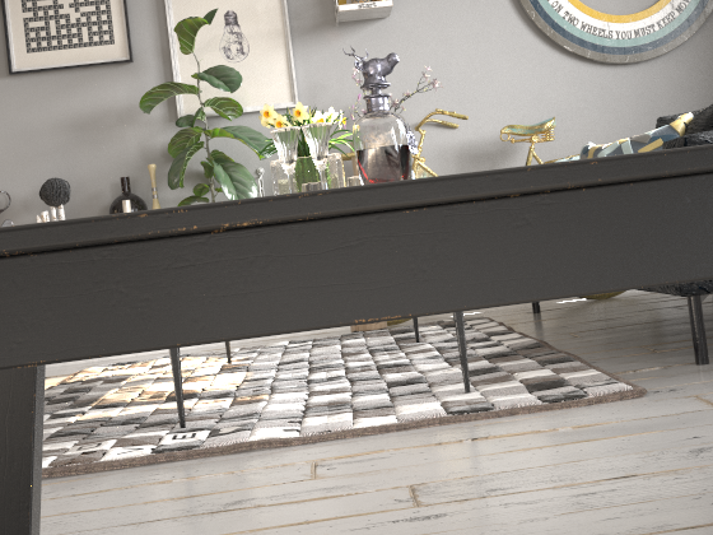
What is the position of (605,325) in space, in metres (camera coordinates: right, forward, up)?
(0.91, 4.10, -0.21)

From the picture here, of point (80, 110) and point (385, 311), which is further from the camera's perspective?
point (80, 110)

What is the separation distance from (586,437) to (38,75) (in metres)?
4.01

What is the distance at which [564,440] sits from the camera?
213cm

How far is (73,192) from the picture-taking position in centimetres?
542

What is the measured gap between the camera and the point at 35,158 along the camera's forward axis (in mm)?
5413

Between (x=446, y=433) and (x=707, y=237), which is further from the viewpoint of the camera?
(x=446, y=433)

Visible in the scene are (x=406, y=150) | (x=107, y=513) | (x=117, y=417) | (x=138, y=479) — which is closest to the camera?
(x=107, y=513)

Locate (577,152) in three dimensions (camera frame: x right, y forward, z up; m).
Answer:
(1.09, 5.50, 0.57)

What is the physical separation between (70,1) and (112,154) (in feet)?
2.48

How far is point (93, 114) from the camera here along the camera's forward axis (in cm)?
542

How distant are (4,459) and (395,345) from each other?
9.99 feet

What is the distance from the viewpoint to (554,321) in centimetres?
451

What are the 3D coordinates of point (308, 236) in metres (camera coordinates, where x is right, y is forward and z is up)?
(-0.03, 0.75, 0.02)

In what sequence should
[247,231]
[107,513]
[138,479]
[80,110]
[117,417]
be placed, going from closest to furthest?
[247,231], [107,513], [138,479], [117,417], [80,110]

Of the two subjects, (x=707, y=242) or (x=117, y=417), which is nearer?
(x=707, y=242)

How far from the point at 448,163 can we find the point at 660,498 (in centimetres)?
394

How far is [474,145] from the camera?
548cm

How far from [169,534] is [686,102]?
4.36 metres

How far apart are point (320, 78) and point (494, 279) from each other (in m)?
4.80

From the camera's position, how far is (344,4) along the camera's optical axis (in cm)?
541

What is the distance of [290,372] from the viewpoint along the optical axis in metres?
3.71

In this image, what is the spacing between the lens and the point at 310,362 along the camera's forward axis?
3.96 m
